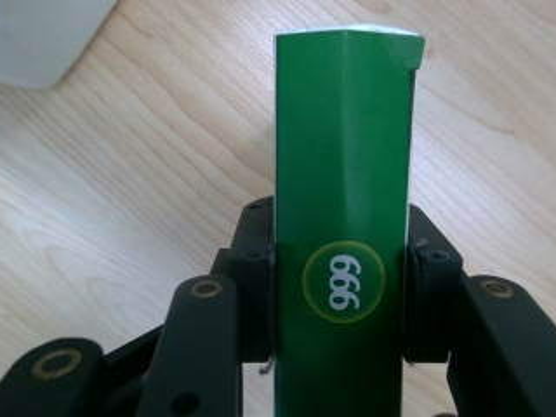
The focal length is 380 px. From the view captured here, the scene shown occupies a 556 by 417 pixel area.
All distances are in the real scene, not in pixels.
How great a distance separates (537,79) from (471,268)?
113 millimetres

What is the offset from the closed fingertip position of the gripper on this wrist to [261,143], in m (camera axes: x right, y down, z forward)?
(-0.024, -0.042, 0.097)

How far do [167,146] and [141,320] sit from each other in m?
0.10

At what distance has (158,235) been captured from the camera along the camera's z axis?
218mm

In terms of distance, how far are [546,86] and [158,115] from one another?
215 mm

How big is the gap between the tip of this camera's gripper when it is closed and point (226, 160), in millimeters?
113

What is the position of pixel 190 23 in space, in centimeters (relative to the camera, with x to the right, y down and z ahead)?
(-4.6, -9.7, 20.0)

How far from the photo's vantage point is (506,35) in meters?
0.20

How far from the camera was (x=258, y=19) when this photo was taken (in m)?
0.20

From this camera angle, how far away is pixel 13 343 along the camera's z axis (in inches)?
9.02

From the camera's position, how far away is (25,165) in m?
0.21

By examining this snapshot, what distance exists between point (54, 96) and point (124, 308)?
123 millimetres

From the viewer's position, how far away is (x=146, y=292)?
223 millimetres

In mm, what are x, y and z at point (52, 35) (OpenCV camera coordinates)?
(-99, -77, 171)

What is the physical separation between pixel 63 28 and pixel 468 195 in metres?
0.22

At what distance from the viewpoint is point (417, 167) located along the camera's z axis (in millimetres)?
209

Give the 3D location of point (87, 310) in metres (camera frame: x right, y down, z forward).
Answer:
(-0.110, 0.059, 0.225)

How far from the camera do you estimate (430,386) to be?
0.750 feet

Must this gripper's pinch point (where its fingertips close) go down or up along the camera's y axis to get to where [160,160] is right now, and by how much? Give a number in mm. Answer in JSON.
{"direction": "up", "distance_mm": 33}

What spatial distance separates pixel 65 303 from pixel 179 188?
0.10 meters

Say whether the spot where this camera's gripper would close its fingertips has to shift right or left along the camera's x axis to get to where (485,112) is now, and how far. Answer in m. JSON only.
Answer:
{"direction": "right", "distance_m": 0.101}

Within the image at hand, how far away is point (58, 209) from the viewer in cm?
21.7
